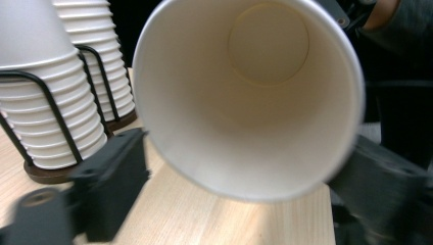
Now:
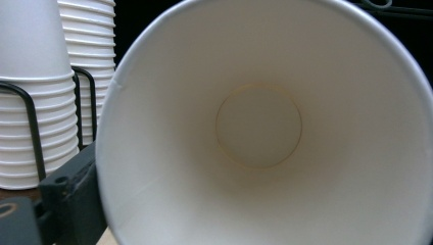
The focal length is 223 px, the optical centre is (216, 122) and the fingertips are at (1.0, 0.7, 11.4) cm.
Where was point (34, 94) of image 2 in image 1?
[46, 78]
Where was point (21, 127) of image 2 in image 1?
[44, 111]
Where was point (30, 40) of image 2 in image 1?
[26, 23]
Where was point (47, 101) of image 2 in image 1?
[60, 83]
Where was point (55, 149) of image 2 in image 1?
[81, 127]
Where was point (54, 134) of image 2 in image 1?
[76, 113]
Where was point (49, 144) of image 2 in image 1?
[74, 124]
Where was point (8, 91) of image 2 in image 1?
[21, 79]
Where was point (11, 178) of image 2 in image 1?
[50, 159]
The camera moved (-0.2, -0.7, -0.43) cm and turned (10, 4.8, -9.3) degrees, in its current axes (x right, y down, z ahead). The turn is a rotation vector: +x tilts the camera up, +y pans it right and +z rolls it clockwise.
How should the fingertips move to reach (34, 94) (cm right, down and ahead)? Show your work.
Match in image 1: (46, 78)
Lens distortion: small
Corrected for the turn = (46, 78) rotated by (-10, -4.8, 9.3) degrees = (27, 86)
Disparity in y = 86 − 94 = -8 px, too small to triangulate
Depth ≈ 20.4 cm
Right of the camera ≈ -16.9 cm
Down from the camera ≈ -2.6 cm
Offset = (right, down, depth) − fingertips = (-16.9, -2.6, 20.4) − (1.0, 0.7, 11.4) = (-17.9, -3.3, 9.0) cm
Between the fingers? no
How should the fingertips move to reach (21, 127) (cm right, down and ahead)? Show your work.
Match in image 1: (44, 111)
Lens distortion: small
Corrected for the turn = (44, 111) rotated by (-10, -4.8, 9.3) degrees = (14, 119)
Disparity in y = 119 − 127 = -8 px, too small to triangulate
Depth ≈ 20.8 cm
Right of the camera ≈ -18.4 cm
Down from the camera ≈ 0.4 cm
Offset = (right, down, depth) − fingertips = (-18.4, 0.4, 20.8) − (1.0, 0.7, 11.4) = (-19.4, -0.3, 9.4) cm
Between the fingers? no
